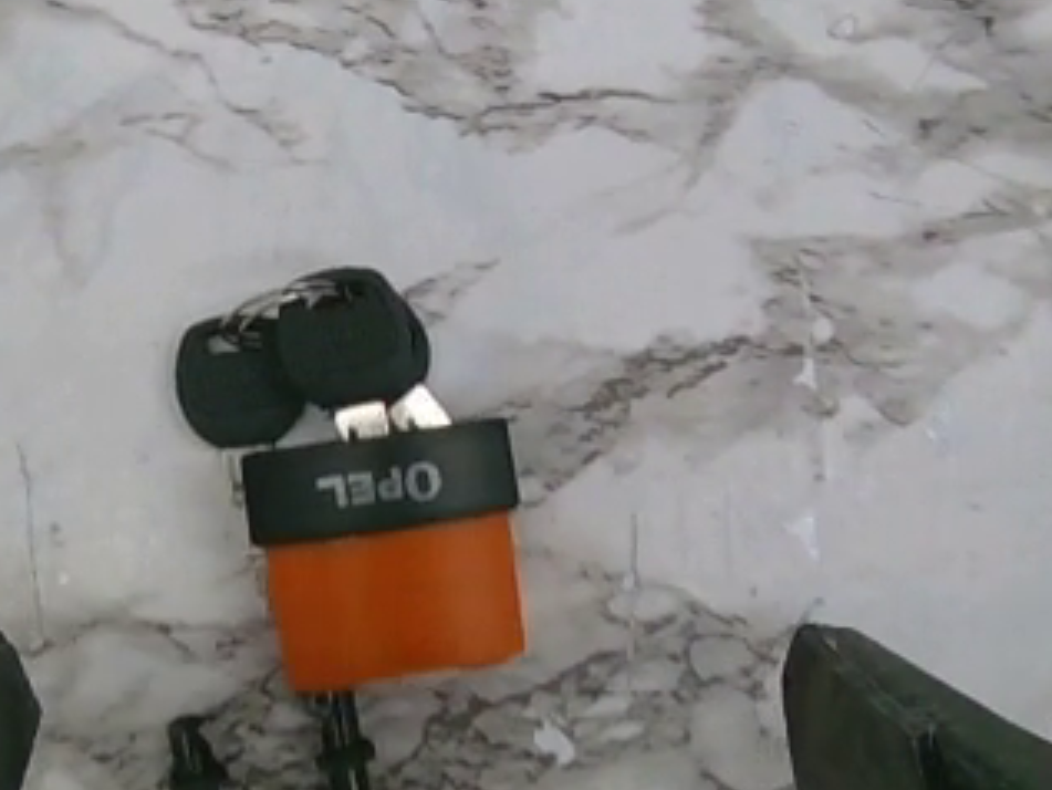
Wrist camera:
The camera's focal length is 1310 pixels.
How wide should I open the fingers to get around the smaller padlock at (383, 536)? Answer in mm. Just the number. 42
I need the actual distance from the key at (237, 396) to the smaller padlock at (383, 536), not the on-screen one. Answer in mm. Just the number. 38
